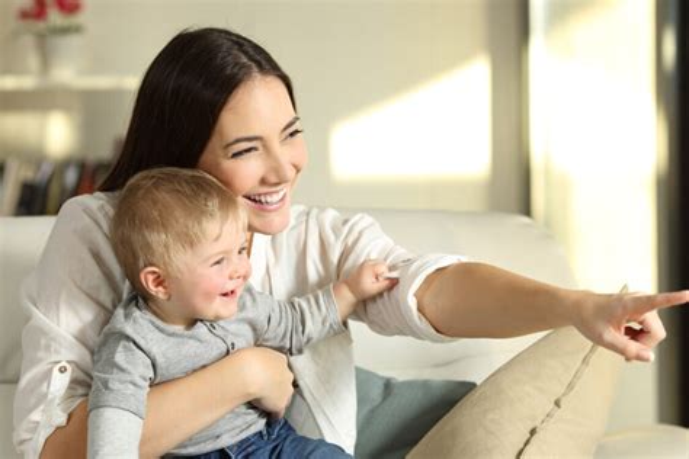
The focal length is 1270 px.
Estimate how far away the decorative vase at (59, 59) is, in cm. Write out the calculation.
Edge pixels: (38, 51), (83, 51)
Real span ~ 16.1 cm
Span in the image = 83 - 38 = 45 px
Depth = focal length * real span / span in the image = 1270 * 16.1 / 45 = 454.4 cm
